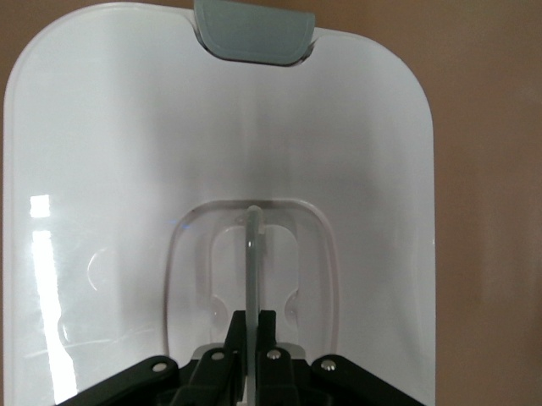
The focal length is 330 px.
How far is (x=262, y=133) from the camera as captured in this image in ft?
0.660

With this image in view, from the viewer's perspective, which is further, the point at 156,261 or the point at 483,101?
the point at 483,101

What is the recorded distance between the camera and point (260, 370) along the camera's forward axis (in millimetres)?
108

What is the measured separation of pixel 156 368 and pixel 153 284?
8.6cm

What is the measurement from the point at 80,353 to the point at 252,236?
108 millimetres

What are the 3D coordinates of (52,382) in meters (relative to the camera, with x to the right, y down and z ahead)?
(-0.110, 0.088, 0.162)

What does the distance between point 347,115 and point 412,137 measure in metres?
0.047

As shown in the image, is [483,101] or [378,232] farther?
[483,101]

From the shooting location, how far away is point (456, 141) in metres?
0.398

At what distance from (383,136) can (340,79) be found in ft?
0.150

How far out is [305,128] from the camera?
8.13 inches

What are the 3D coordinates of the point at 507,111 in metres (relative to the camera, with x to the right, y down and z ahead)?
(0.302, -0.123, 0.420)

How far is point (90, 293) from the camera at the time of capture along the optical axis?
0.173 metres

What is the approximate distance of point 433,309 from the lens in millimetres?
221

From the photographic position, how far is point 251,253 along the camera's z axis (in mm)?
172

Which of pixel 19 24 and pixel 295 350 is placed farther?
pixel 19 24

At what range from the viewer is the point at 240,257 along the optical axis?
0.199 metres
